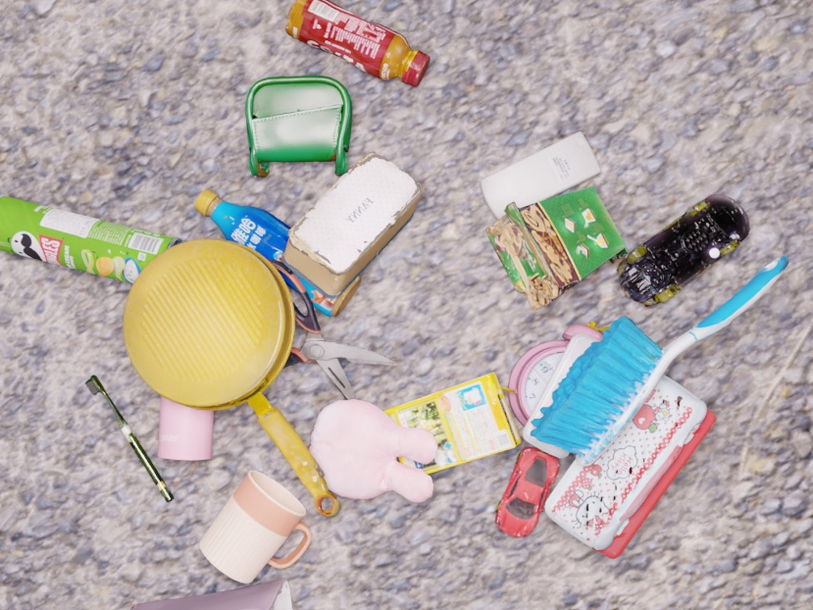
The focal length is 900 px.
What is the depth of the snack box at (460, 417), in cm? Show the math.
Edges: (386, 414), (496, 375)
Real span ≈ 13.5 cm
Span in the image = √((496 − 386)² + (414 − 375)²) = 117 px
Depth = focal length × real span / span in the image = 900 × 13.5 / 117 = 103.8 cm
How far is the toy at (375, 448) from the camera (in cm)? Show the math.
Edges: (309, 450), (437, 450)
Real span ≈ 14.8 cm
Span in the image = 437 − 309 = 128 px
Depth = focal length × real span / span in the image = 900 × 14.8 / 128 = 104.1 cm
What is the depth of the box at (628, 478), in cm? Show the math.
Edges: (682, 386), (575, 538)
Real span ≈ 20.7 cm
Span in the image = √((682 − 575)² + (538 − 386)²) = 186 px
Depth = focal length × real span / span in the image = 900 × 20.7 / 186 = 100.2 cm
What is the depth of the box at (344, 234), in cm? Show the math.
Edges: (402, 170), (305, 278)
Real span ≈ 16.7 cm
Span in the image = √((402 − 305)² + (278 − 170)²) = 145 px
Depth = focal length × real span / span in the image = 900 × 16.7 / 145 = 103.7 cm
